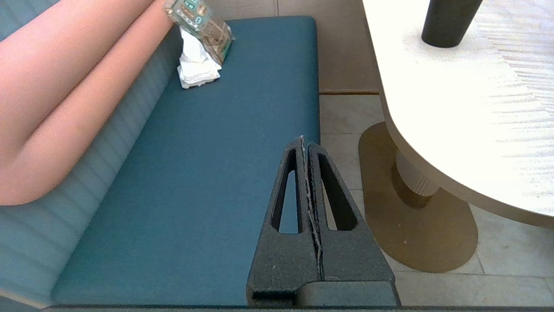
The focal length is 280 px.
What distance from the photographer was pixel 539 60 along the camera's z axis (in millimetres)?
412

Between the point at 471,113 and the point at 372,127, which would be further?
the point at 372,127

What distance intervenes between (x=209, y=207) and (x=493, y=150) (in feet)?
1.766

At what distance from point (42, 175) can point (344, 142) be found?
1.194 metres

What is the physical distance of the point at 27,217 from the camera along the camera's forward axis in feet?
1.720

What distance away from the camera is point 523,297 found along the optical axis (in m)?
0.870

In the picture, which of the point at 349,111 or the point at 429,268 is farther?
the point at 349,111

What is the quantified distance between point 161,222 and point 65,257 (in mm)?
212

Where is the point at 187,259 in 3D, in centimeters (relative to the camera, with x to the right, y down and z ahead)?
(-18.4, 20.2, 57.9)

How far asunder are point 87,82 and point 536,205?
0.773 meters

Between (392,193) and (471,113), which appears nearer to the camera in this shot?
(471,113)

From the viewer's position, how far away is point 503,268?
928 mm

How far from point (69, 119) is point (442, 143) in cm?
63.7

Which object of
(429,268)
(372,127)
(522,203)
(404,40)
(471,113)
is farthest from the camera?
(372,127)

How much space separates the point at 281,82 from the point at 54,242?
0.736 meters

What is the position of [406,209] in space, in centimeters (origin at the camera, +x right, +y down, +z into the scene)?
(49.3, 18.2, 107.0)

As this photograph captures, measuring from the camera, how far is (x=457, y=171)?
294mm

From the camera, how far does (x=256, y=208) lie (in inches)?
25.19

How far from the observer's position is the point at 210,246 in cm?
59.2

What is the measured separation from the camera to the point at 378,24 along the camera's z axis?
0.522 meters

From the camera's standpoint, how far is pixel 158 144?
801mm

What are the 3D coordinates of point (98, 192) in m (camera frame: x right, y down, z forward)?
(-0.438, 0.074, 0.686)

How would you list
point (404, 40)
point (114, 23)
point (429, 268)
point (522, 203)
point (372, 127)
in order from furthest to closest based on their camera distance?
1. point (372, 127)
2. point (429, 268)
3. point (114, 23)
4. point (404, 40)
5. point (522, 203)
